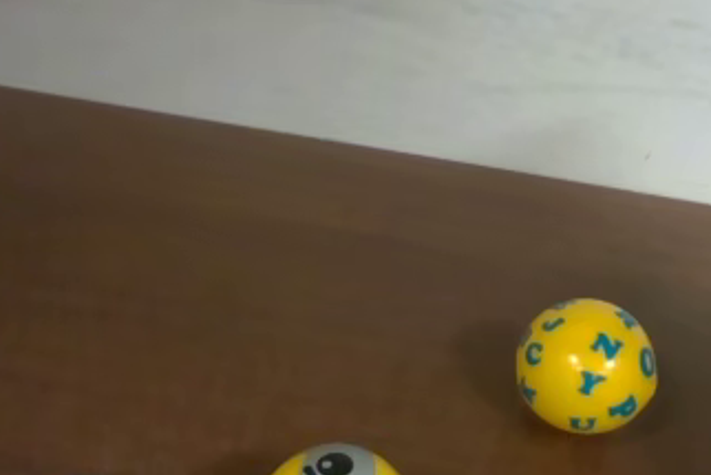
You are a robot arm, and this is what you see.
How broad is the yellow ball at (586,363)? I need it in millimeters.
64 mm.
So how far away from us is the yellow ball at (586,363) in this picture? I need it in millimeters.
319 mm.
